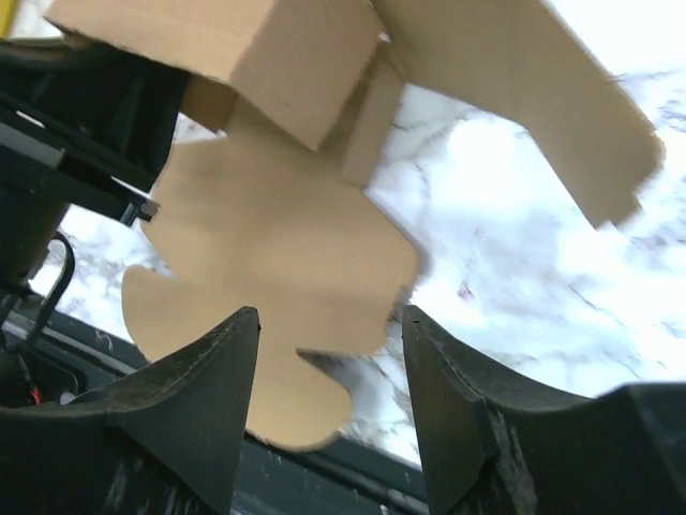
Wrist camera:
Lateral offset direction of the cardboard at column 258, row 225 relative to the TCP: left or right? left
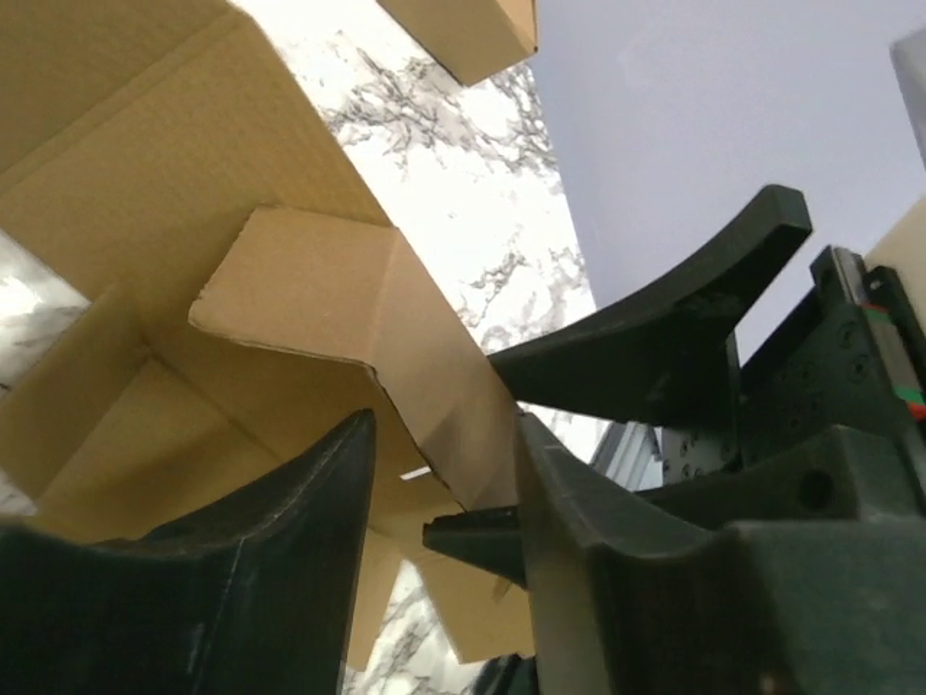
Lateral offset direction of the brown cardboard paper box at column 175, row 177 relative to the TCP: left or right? left
